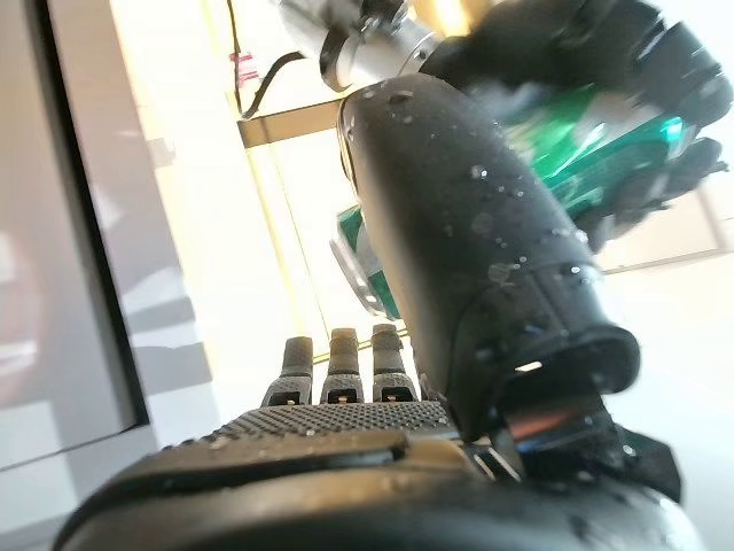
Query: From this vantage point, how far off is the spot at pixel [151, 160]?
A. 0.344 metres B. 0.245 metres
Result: B.
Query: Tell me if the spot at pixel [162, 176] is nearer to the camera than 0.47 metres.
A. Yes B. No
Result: A.
